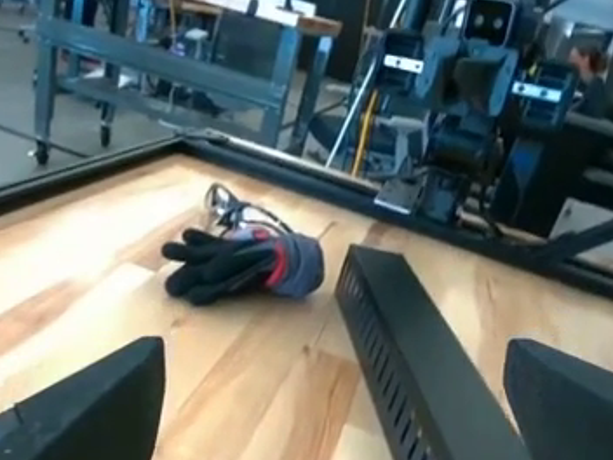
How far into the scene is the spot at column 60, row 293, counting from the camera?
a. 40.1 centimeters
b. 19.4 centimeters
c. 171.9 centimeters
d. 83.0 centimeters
a
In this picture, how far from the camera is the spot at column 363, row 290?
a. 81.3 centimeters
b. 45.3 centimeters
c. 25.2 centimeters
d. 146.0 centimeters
b
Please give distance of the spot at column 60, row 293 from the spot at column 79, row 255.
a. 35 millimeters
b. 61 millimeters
b
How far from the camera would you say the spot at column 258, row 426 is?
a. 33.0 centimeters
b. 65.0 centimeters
a
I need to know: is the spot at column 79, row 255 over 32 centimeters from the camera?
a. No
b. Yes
b
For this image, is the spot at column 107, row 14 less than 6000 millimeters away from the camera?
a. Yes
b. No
a
